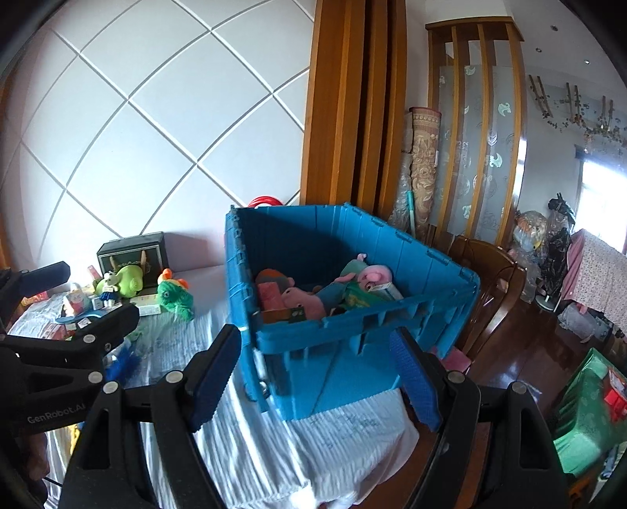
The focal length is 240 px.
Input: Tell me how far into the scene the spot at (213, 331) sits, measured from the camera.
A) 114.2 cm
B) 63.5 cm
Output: B
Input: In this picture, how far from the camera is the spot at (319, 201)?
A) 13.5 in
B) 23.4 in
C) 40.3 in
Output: C
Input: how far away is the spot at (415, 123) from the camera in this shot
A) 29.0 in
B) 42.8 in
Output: B
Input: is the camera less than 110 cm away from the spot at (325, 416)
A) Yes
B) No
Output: A
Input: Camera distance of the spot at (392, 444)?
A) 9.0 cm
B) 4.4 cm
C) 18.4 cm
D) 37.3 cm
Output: D
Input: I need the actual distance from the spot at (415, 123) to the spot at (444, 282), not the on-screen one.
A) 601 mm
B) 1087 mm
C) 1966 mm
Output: B
